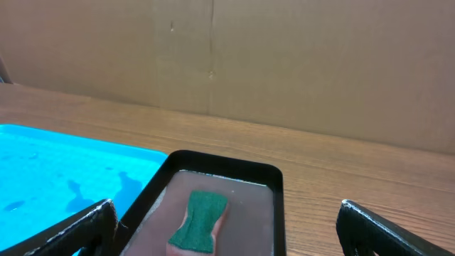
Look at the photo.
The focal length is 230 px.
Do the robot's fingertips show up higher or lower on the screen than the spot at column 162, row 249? Higher.
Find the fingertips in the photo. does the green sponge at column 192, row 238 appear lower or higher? Lower.
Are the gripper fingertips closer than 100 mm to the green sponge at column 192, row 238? Nope.
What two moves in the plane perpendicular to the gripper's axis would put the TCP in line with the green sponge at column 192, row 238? 40 mm left and 161 mm down.
